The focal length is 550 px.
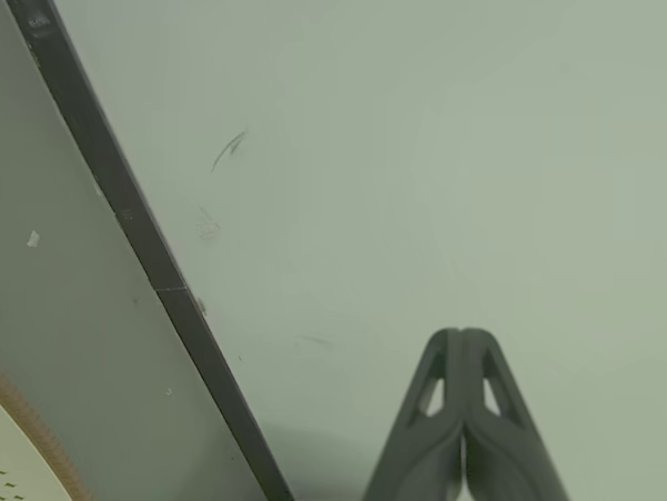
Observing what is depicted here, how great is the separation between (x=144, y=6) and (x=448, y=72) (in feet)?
0.949

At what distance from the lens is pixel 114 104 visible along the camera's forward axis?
0.607 m

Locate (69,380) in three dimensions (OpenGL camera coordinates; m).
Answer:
(-0.251, -0.127, -0.590)

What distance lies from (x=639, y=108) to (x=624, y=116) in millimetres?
13

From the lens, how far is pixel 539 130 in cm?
43.7

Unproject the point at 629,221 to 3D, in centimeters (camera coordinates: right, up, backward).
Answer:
(26.0, 2.7, -43.8)

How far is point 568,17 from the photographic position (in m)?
0.393

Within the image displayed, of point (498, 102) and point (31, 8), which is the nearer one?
point (498, 102)

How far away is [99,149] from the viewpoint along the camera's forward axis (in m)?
0.633

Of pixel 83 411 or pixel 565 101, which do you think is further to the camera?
pixel 83 411

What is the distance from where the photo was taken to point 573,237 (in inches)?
18.29

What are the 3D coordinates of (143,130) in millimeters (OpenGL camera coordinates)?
(-185, 120, -604)

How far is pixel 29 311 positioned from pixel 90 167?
6.51 inches

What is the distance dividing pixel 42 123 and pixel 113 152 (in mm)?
66

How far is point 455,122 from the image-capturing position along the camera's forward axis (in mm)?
463

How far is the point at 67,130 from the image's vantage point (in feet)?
2.078

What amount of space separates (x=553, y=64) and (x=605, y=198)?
0.123 metres

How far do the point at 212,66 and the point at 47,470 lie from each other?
0.354m

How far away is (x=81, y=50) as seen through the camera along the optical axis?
0.592 meters

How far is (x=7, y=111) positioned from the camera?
1.884ft
